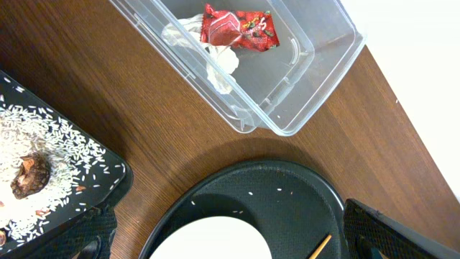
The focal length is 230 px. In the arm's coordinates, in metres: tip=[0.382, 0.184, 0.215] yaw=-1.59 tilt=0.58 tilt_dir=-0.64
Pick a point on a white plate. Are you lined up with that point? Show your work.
White plate: pixel (221, 237)
Going straight down, the gripper lands at: (169, 156)
Offset right in the picture ≈ 0.071 m
Offset up in the picture ≈ -0.116 m
Picture right, in the arm's axes = (cos(yaw), sin(yaw)) = (cos(-1.59), sin(-1.59)) = (-0.019, -1.000)
Picture up, in the arm's axes = (-sin(yaw), cos(yaw)) = (1.000, -0.019)
Move = offset right × picture right + offset up × picture up = 0.071 × (-0.019, -1.000) + (-0.116) × (1.000, -0.019) = (-0.117, -0.069) m
Goal = tip + move = (0.382, 0.184) + (-0.117, -0.069) = (0.265, 0.115) m
Distance to move = √((-0.117)² + (-0.069)²) = 0.136 m
Lined up (within 0.02 m)? 0.136 ≥ 0.02, so no
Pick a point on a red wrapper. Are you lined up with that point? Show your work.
Red wrapper: pixel (238, 29)
Going straight down, the gripper lands at: (169, 156)
Offset right in the picture ≈ 0.084 m
Offset up in the picture ≈ 0.166 m
Picture right, in the arm's axes = (cos(yaw), sin(yaw)) = (cos(-1.59), sin(-1.59)) = (-0.019, -1.000)
Picture up, in the arm's axes = (-sin(yaw), cos(yaw)) = (1.000, -0.019)
Move = offset right × picture right + offset up × picture up = 0.084 × (-0.019, -1.000) + 0.166 × (1.000, -0.019) = (0.164, -0.087) m
Goal = tip + move = (0.382, 0.184) + (0.164, -0.087) = (0.546, 0.097) m
Distance to move = √(0.164² + (-0.087)²) = 0.186 m
Lined up (within 0.02 m)? 0.186 ≥ 0.02, so no
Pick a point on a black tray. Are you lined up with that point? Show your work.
Black tray: pixel (116, 179)
Going straight down, the gripper lands at: (169, 156)
Offset right in the picture ≈ -0.062 m
Offset up in the picture ≈ -0.025 m
Picture right, in the arm's axes = (cos(yaw), sin(yaw)) = (cos(-1.59), sin(-1.59)) = (-0.019, -1.000)
Picture up, in the arm's axes = (-sin(yaw), cos(yaw)) = (1.000, -0.019)
Move = offset right × picture right + offset up × picture up = -0.062 × (-0.019, -1.000) + (-0.025) × (1.000, -0.019) = (-0.024, 0.062) m
Goal = tip + move = (0.382, 0.184) + (-0.024, 0.062) = (0.358, 0.246) m
Distance to move = √((-0.024)² + 0.062²) = 0.066 m
Lined up (within 0.02 m)? 0.066 ≥ 0.02, so no
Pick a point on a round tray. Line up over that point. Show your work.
Round tray: pixel (269, 193)
Going straight down, the gripper lands at: (169, 156)
Offset right in the picture ≈ 0.149 m
Offset up in the picture ≈ -0.061 m
Picture right, in the arm's axes = (cos(yaw), sin(yaw)) = (cos(-1.59), sin(-1.59)) = (-0.019, -1.000)
Picture up, in the arm's axes = (-sin(yaw), cos(yaw)) = (1.000, -0.019)
Move = offset right × picture right + offset up × picture up = 0.149 × (-0.019, -1.000) + (-0.061) × (1.000, -0.019) = (-0.064, -0.148) m
Goal = tip + move = (0.382, 0.184) + (-0.064, -0.148) = (0.318, 0.036) m
Distance to move = √((-0.064)² + (-0.148)²) = 0.161 m
Lined up before the move (within 0.02 m)? 0.161 ≥ 0.02, so no
